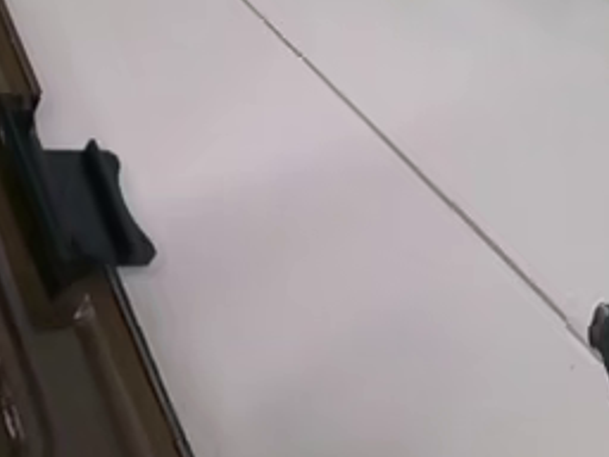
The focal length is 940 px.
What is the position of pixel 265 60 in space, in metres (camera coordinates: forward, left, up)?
(0.283, 0.012, 0.050)

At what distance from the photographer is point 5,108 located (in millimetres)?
211

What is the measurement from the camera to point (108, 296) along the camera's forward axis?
195 mm

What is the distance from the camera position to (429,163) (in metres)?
0.28

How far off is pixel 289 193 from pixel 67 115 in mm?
61

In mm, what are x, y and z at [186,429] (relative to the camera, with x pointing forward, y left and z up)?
(185, 23, -40)

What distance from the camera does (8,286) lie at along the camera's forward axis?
0.614ft

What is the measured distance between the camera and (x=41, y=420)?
0.17 meters

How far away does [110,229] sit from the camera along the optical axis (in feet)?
0.69

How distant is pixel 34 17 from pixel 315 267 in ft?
0.33

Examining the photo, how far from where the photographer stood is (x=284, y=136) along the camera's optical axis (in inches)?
10.35

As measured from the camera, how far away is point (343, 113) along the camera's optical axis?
0.28 meters

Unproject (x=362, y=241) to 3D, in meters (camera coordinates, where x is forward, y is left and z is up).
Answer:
(0.249, -0.015, -0.004)

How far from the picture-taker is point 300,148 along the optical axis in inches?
10.35
